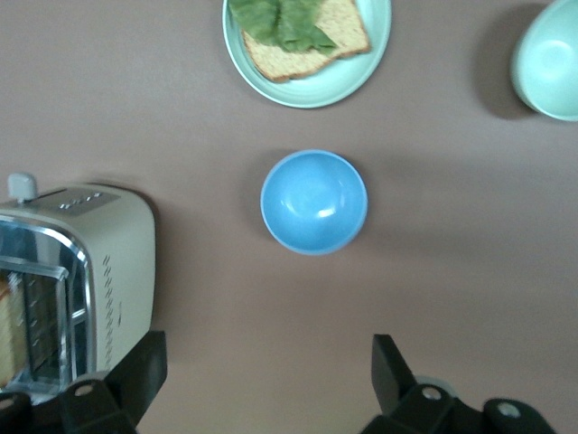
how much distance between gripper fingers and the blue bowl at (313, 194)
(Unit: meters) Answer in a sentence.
The distance separating the blue bowl at (313, 194) from the fingertips is 0.345 meters.

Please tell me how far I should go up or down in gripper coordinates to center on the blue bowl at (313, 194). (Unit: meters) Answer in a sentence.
The up/down offset of the blue bowl at (313, 194) from the tool axis, in gripper coordinates, is 0.070 meters up.

